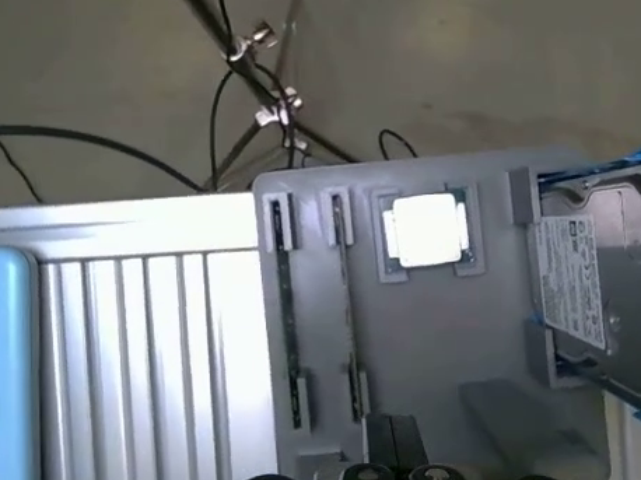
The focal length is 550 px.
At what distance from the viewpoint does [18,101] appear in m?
1.240

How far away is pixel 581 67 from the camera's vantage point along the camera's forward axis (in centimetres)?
118.2

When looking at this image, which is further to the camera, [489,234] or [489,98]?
[489,98]

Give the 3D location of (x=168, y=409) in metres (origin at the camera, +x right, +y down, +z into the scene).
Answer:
(-0.097, 0.109, 0.361)

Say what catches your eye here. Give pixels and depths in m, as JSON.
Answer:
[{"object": "silver processor", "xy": [426, 231], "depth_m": 0.329}, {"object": "hard drive", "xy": [603, 301], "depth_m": 0.240}, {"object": "gray tray", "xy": [456, 343], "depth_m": 0.344}]

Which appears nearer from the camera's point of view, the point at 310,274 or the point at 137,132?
the point at 310,274

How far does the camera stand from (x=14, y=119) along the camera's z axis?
1.242 metres

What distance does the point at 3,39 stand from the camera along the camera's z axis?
1240mm

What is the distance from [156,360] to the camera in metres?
0.362

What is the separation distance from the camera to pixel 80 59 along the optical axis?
4.040ft

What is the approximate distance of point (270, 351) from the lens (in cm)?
35.1

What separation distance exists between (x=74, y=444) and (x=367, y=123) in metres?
0.957

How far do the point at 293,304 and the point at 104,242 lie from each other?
129 millimetres

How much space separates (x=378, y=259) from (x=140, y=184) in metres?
1.003

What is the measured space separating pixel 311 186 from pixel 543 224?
0.456 ft

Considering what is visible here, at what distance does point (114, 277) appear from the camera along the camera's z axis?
362 millimetres

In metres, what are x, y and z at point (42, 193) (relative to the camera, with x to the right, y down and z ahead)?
(-0.616, -0.103, 1.241)

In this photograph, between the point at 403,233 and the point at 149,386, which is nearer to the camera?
the point at 403,233
